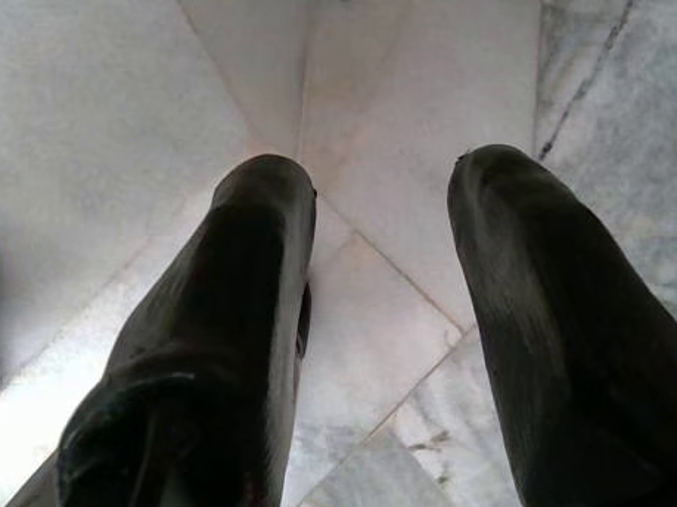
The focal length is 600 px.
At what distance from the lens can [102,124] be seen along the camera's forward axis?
63.3 centimetres

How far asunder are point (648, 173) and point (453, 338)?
0.291 m

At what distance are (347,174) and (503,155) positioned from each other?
1.825 ft

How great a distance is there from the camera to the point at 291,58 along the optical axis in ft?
2.068

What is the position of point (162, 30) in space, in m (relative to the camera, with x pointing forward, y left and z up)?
(0.625, 0.186, 0.236)

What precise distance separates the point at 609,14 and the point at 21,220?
680mm

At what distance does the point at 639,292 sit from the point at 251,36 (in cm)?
61.6

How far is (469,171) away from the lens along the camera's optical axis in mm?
95

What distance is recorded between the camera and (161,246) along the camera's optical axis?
0.647m

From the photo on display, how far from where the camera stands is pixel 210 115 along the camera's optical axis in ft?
2.080

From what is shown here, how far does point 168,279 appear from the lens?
8.9 centimetres

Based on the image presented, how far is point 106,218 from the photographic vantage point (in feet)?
2.109

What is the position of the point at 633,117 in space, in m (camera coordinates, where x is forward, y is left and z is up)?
(0.653, -0.333, 0.154)

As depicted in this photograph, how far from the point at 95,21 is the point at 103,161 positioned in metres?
0.147

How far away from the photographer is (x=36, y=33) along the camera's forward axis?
625 mm

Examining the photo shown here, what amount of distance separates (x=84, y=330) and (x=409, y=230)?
1.204 feet

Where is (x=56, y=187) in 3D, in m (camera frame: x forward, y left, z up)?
(0.639, 0.299, 0.070)

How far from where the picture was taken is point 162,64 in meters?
0.628
